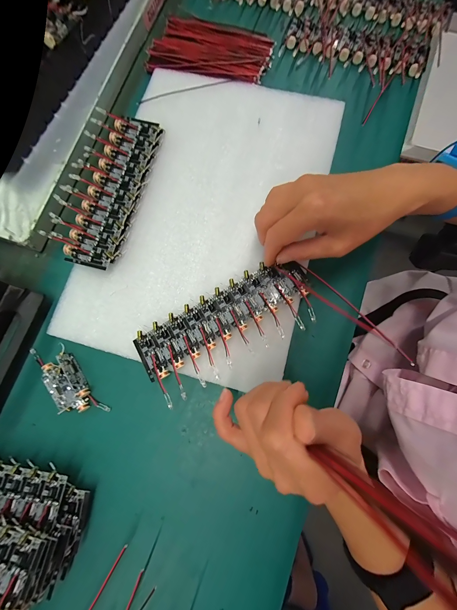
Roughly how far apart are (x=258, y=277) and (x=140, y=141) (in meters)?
0.19

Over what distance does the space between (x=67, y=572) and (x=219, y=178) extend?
0.37 meters

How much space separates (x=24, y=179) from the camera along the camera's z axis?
0.26 m

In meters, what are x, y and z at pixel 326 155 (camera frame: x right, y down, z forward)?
(0.100, -0.152, 0.256)

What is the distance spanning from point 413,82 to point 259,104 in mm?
174

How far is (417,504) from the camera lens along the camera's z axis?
0.19 m

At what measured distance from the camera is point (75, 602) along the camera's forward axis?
0.20 metres

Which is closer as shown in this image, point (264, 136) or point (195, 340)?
point (195, 340)

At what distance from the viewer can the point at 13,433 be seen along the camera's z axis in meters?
0.22

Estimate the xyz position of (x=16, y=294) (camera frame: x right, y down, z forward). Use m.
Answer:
(-0.196, -0.010, 0.232)

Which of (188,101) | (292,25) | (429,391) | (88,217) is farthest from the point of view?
(292,25)

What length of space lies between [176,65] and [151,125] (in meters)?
0.10

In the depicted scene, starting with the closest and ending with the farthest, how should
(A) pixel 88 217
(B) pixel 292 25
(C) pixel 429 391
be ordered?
(C) pixel 429 391, (A) pixel 88 217, (B) pixel 292 25

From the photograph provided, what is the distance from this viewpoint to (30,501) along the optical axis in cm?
19.5

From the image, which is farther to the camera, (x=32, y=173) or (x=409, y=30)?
(x=409, y=30)

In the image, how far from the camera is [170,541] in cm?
20.8

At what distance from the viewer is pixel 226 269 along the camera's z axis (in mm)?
238

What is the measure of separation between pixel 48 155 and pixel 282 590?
0.46 metres

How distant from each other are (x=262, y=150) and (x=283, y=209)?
0.12 meters

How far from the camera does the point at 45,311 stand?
256 millimetres

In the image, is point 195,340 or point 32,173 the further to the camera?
point 32,173

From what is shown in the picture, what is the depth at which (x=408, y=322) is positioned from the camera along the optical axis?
0.33m

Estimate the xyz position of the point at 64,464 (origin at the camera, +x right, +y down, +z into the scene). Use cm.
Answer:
(-13.4, 13.0, 20.5)
